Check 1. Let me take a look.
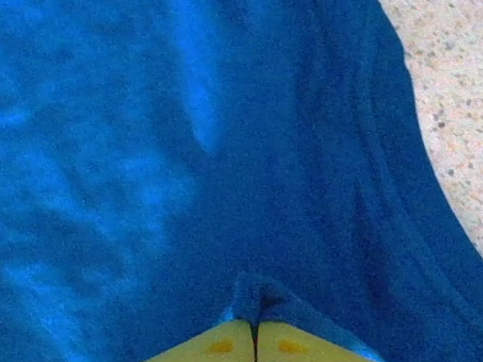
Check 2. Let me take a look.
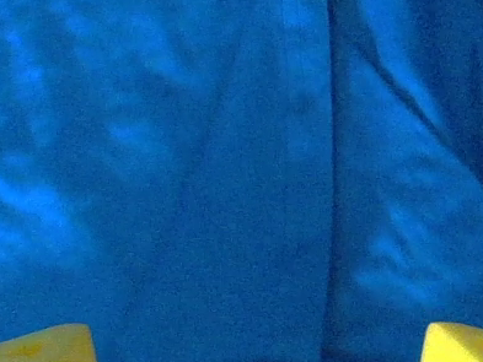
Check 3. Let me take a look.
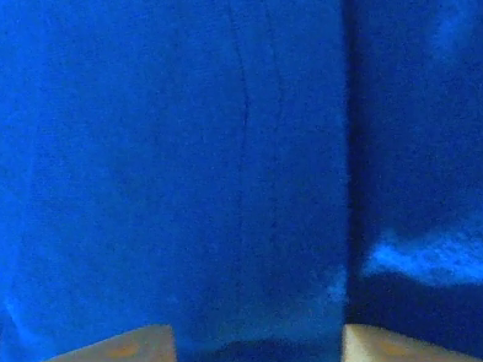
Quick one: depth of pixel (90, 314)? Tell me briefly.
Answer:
Roughly 13.2 cm.
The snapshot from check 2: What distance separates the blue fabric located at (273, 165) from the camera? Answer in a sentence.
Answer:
The blue fabric located at (273, 165) sits about 19.8 cm away.
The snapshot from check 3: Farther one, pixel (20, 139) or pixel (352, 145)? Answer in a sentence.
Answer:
The more distant is pixel (20, 139).
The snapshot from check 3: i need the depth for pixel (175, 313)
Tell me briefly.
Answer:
Maybe 11.7 cm.
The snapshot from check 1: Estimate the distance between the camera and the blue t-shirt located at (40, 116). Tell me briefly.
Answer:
Close to 20.6 cm.
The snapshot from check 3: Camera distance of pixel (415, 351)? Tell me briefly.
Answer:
Depth: 7.7 cm.
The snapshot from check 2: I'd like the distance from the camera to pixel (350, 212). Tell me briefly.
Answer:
Approximately 19.1 cm.
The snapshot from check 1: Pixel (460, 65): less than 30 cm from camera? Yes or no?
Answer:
yes
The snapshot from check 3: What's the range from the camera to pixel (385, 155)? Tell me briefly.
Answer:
Somewhere near 8.2 cm.
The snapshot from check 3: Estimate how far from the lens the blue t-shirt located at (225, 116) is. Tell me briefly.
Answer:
Looks like 9.3 cm.
